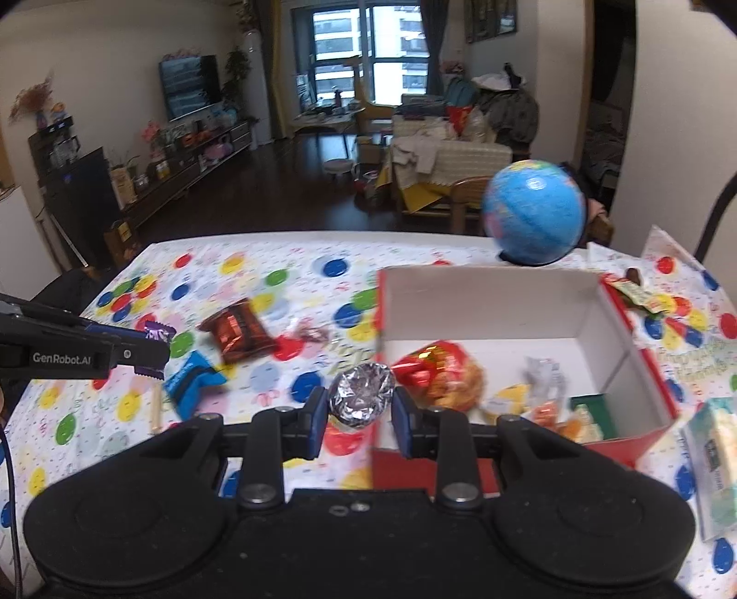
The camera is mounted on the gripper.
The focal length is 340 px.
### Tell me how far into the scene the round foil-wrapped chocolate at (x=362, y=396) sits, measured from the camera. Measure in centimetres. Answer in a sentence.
The range from the camera to the round foil-wrapped chocolate at (x=362, y=396) is 14.1 cm.

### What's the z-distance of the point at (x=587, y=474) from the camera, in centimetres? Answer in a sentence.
The range from the camera to the point at (x=587, y=474) is 5.4 cm.

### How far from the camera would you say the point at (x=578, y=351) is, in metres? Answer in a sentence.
The depth of the point at (x=578, y=351) is 0.400 m.

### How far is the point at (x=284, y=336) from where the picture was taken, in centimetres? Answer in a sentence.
From the viewpoint of this photo, the point at (x=284, y=336) is 45.7 cm away.

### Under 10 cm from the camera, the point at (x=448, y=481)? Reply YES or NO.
YES

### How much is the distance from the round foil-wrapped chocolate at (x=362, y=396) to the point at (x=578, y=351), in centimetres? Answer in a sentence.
A straight line from the round foil-wrapped chocolate at (x=362, y=396) to the point at (x=578, y=351) would be 39.4 cm long.

